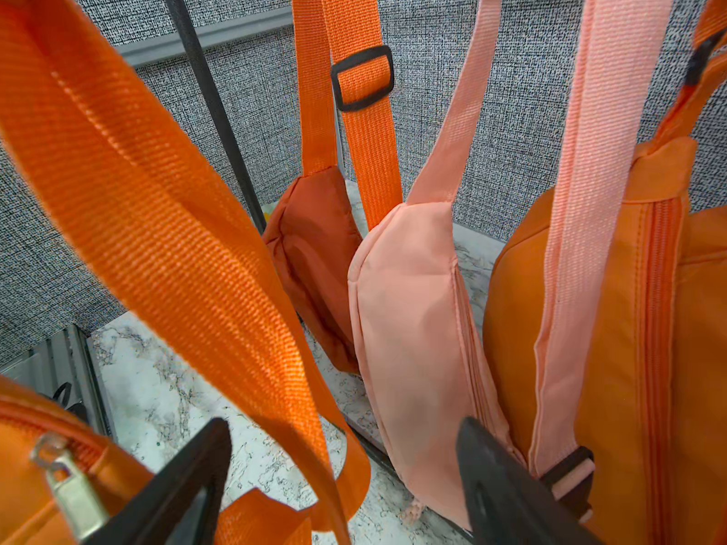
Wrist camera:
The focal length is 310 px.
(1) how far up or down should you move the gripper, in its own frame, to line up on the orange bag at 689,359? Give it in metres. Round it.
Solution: 0.05 m down.
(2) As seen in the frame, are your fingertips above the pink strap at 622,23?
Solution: No.
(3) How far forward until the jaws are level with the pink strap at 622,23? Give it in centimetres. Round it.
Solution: 7 cm.
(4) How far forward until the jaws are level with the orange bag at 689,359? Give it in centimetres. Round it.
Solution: 9 cm.
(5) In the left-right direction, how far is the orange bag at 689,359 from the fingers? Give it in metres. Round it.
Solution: 0.22 m right.
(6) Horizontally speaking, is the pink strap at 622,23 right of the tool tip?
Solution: Yes.
